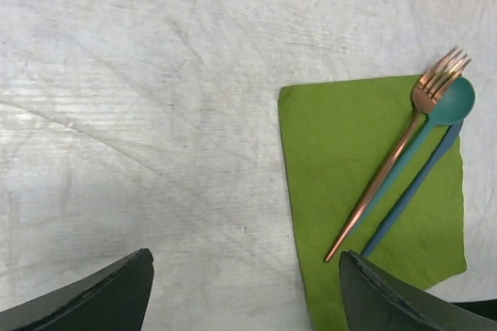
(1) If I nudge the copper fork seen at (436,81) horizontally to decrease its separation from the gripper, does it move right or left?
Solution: Left
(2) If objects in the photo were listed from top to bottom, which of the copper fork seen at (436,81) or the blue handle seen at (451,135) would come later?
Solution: The blue handle
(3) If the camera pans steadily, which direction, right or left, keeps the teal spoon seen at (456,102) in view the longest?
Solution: Right
